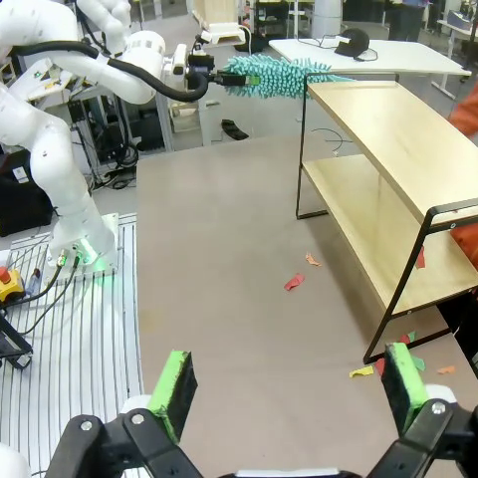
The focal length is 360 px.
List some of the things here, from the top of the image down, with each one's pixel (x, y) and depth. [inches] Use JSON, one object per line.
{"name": "white table", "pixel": [393, 57], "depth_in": 72.6}
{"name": "white table", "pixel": [30, 86], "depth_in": 76.6}
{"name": "red paper scrap", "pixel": [298, 279], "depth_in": 29.3}
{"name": "yellow paper scrap", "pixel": [367, 370], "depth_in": 23.6}

